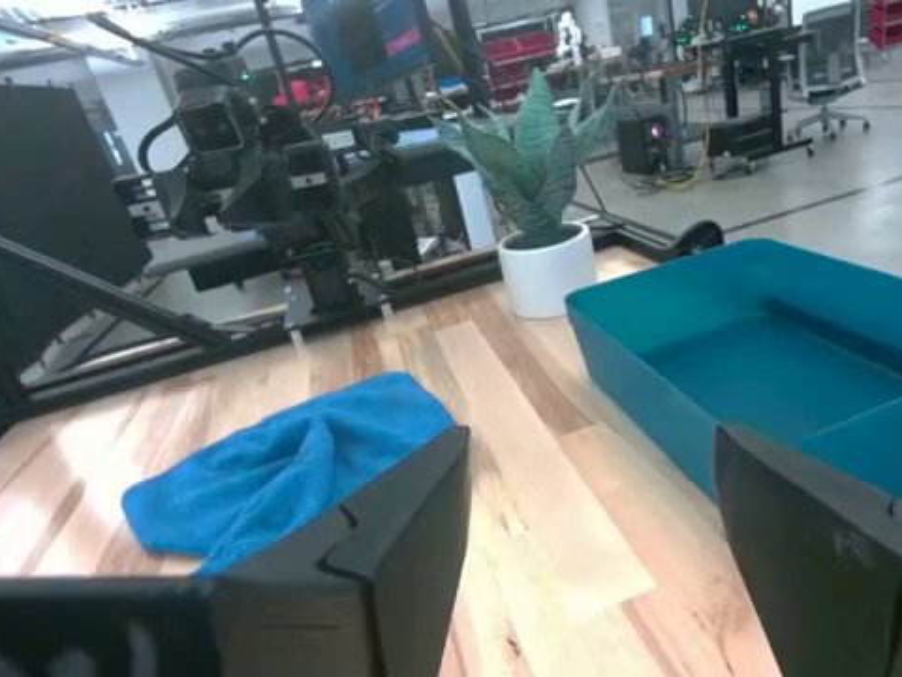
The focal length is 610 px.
The blue microfiber towel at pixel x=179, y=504: nearer than 30 cm to the end effector's fingertips? Yes or no? no
